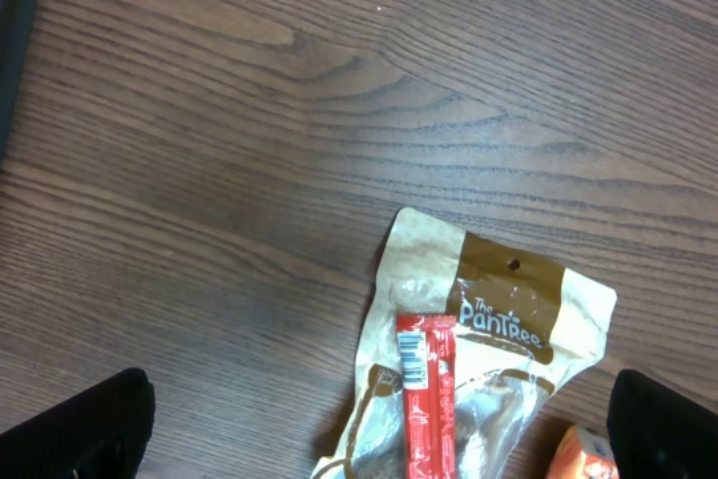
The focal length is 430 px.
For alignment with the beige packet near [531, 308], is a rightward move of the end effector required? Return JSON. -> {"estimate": true}
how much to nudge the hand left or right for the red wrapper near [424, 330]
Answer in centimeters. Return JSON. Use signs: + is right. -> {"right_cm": 2.9}
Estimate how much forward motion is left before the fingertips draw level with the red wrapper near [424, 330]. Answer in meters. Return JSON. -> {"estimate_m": 0.126}
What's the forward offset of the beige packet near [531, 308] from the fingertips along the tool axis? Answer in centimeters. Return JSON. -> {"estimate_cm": 14.4}
